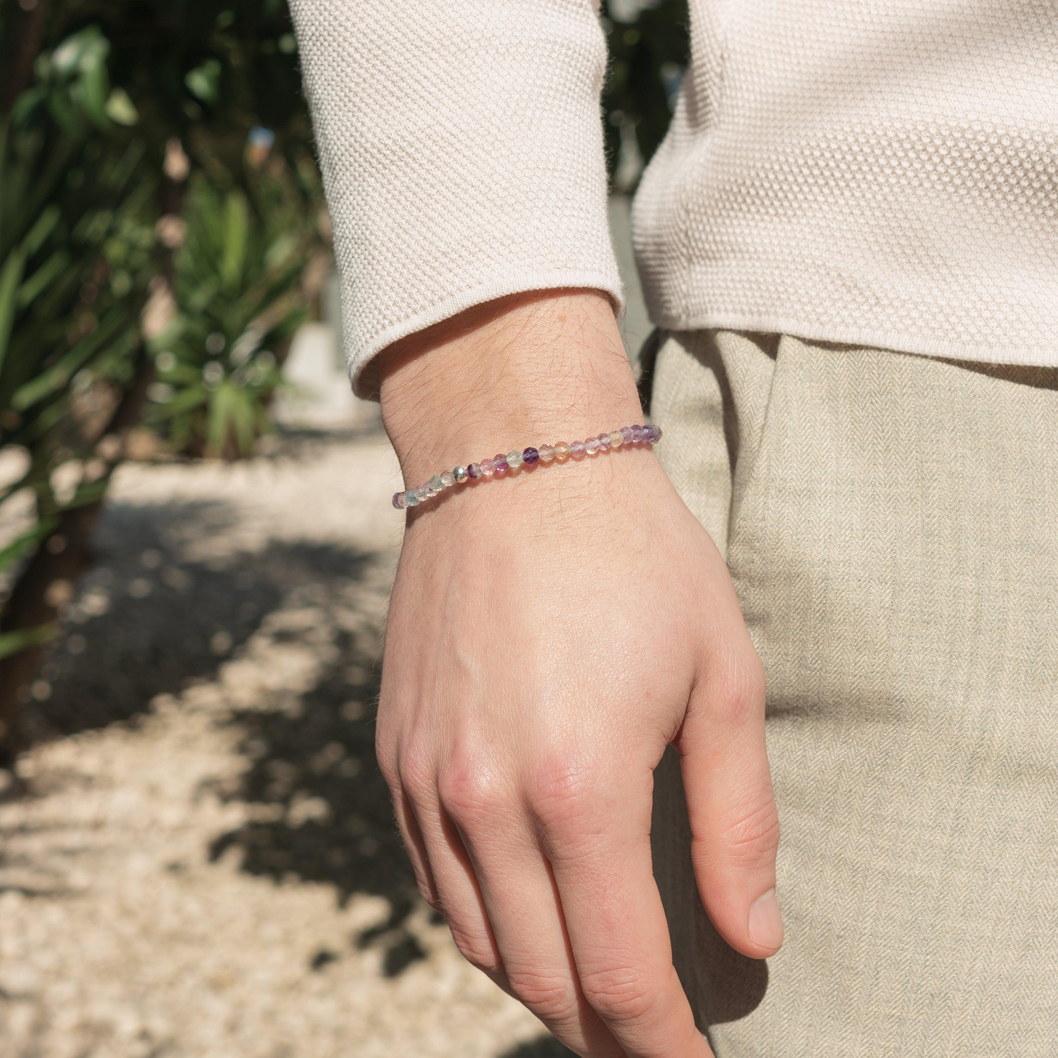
range offset the green leaf seen at (234,239) behind point (773,636) (metres) = 2.677
measured depth of the green plant seen at (233,312) (metres) = 3.427
point (816,746) depth value (metres) = 0.844
point (910,341) z-depth (metres) = 0.844
